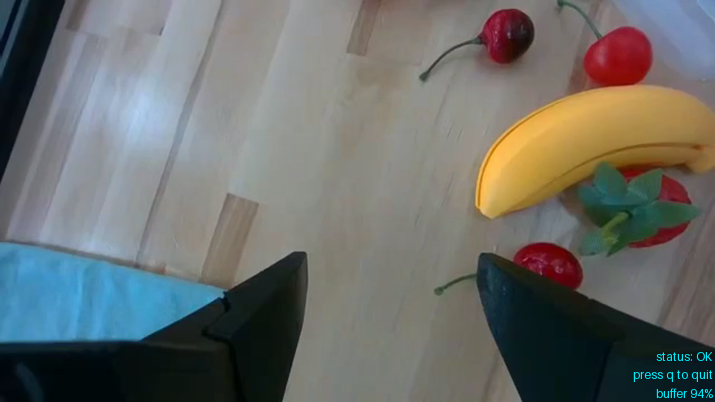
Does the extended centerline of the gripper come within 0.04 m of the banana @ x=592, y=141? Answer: no
